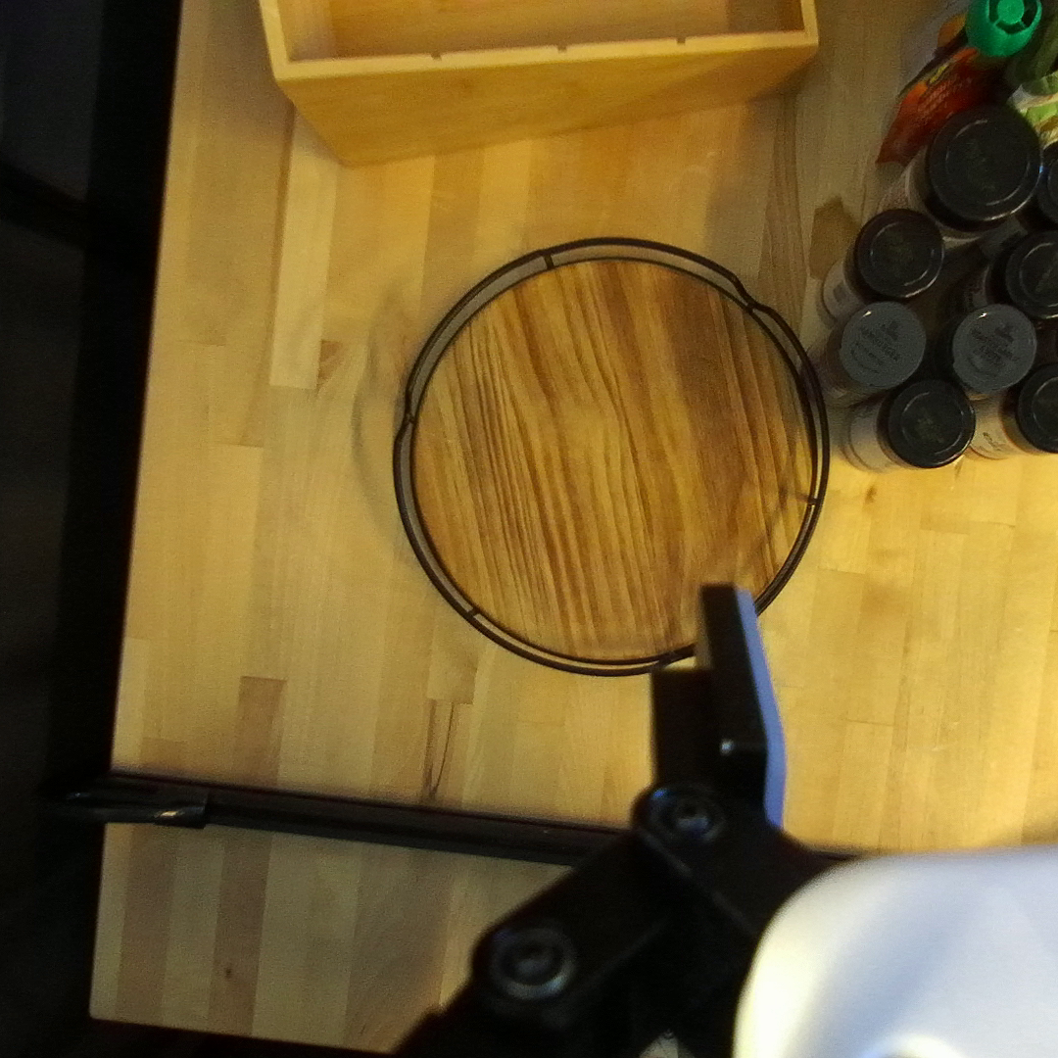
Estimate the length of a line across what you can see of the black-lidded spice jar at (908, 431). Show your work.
True span ≈ 3.9 cm
Endpoints: (905, 386), (911, 467)
Span in the image = √((911 - 905)² + (467 - 386)²) = 81 px
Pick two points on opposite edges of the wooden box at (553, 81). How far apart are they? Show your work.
True span ≈ 27.2 cm
Endpoints: (277, 81), (791, 81)
Span in the image = 791 - 277 = 514 px
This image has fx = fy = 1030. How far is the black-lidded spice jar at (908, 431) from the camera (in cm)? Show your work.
Depth = focal length · true span / span in the image = 1030 · 3.9 / 81 = 49.6 cm
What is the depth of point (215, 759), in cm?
62.5
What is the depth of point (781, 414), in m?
0.583
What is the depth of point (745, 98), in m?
0.588
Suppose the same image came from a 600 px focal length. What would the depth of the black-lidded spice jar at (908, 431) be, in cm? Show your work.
Depth = focal length · true span / span in the image = 600 · 3.9 / 81 = 28.9 cm
